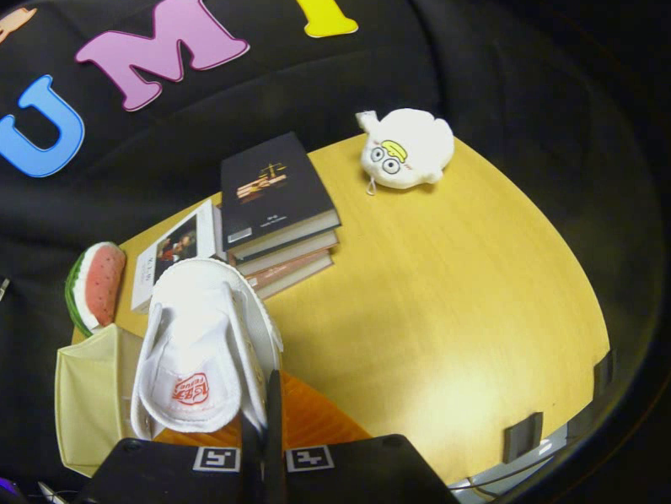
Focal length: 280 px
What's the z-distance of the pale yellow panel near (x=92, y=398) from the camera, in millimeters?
267 mm
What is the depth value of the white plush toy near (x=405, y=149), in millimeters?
441 mm
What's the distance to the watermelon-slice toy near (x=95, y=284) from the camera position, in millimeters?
459 mm
